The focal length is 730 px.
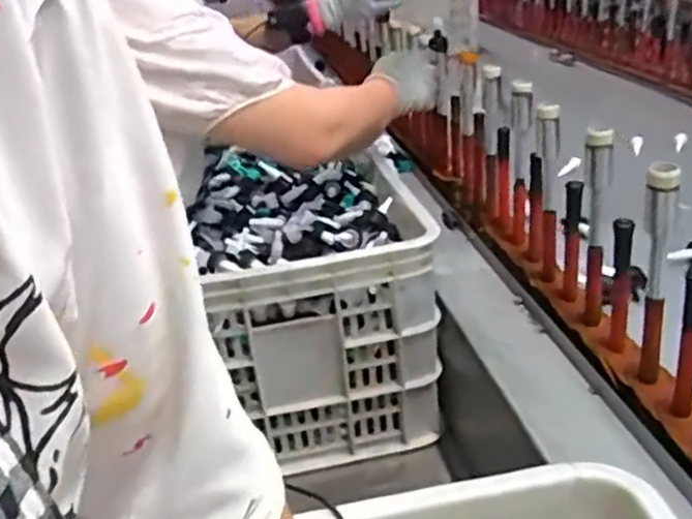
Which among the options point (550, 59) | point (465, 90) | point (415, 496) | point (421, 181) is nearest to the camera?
point (415, 496)

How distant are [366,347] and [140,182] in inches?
24.76

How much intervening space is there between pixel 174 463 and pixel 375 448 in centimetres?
67.6

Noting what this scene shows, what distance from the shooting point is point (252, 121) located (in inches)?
37.58

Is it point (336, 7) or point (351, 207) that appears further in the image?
point (336, 7)

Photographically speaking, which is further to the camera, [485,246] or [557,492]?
[485,246]

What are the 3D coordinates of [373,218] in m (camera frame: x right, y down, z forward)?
(0.036, -0.053, 0.945)

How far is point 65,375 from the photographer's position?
0.598 feet

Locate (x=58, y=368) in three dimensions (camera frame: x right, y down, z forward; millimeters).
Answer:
(-70, 26, 180)

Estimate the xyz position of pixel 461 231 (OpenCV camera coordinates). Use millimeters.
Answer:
(174, -43, 1093)

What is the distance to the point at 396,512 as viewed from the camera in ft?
1.485

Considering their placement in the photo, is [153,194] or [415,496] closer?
[153,194]

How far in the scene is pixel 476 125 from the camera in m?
1.104

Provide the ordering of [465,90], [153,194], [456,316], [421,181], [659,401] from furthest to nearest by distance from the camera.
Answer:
[421,181] → [465,90] → [456,316] → [659,401] → [153,194]

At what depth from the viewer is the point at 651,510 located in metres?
0.442

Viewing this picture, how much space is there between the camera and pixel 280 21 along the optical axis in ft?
4.232

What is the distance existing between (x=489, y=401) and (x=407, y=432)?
0.378 ft

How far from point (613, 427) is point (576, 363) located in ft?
0.382

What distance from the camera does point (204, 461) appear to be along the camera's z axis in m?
0.276

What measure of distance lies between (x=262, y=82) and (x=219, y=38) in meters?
0.067

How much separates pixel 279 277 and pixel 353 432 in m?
0.244

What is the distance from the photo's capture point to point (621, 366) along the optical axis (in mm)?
718

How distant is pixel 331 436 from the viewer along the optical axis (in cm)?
90.3
